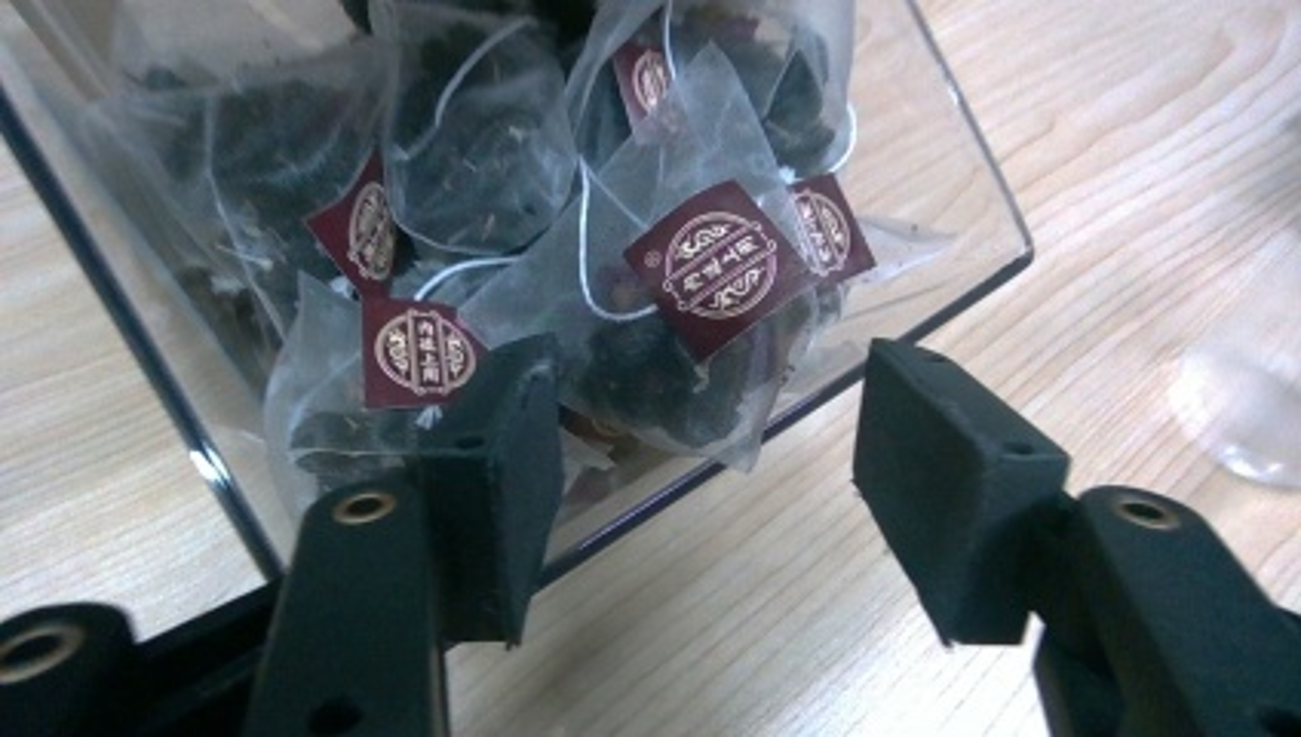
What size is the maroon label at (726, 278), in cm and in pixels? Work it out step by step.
Actual span ≈ 1.9 cm
Endpoints: (678, 210), (756, 321)
Span in pixels = sqrt((756 - 678)^2 + (321 - 210)^2) = 136 px
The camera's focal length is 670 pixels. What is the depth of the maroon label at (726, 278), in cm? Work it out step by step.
Distance = focal length * actual span / span in pixels = 670 * 1.9 / 136 = 9.4 cm
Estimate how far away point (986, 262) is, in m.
0.222
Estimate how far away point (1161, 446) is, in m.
0.188
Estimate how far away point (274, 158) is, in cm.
10.2
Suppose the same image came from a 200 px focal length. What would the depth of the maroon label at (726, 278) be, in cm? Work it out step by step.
Distance = focal length * actual span / span in pixels = 200 * 1.9 / 136 = 2.8 cm
